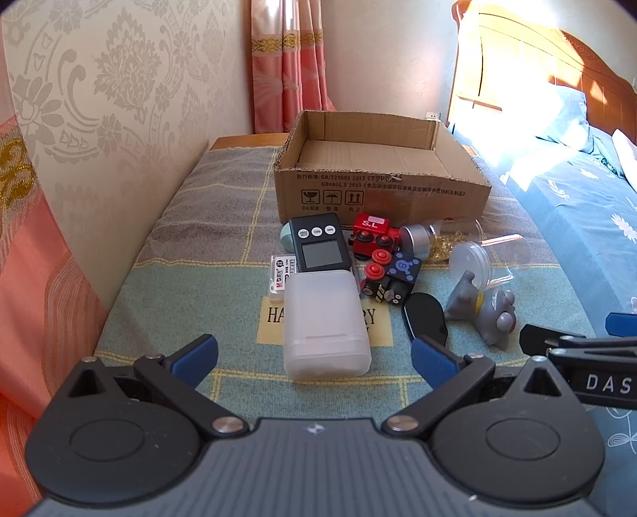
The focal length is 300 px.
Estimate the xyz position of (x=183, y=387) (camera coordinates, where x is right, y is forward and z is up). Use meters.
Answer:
(-0.037, 0.073, -0.034)

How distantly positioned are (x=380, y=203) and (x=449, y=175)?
0.189 metres

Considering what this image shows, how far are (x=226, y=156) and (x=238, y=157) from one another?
26 mm

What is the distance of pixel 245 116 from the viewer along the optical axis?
2.819 feet

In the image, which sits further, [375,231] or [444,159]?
[444,159]

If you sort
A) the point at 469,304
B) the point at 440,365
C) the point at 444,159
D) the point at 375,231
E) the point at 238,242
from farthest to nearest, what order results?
the point at 444,159 > the point at 238,242 > the point at 375,231 > the point at 469,304 > the point at 440,365

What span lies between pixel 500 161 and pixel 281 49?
0.854m

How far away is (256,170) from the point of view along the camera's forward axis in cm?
45.0

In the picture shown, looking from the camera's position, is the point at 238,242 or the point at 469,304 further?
the point at 238,242

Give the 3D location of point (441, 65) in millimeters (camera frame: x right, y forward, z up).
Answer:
(667, 1179, 1057)

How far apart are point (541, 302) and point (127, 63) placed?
573 millimetres

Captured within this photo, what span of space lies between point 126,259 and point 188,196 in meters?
0.134

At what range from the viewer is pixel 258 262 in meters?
0.318

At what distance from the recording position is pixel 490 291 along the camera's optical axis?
0.780 ft

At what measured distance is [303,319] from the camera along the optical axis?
0.721 feet

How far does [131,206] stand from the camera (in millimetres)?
316

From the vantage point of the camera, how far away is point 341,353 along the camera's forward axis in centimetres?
20.0

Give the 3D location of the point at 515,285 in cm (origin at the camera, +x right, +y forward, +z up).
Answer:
(23.5, 28.8, -2.2)

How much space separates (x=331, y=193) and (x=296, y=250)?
3.05 inches

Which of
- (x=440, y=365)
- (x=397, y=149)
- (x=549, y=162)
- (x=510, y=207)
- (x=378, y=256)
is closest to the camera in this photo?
(x=440, y=365)

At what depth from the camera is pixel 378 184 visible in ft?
0.999

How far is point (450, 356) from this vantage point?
102mm
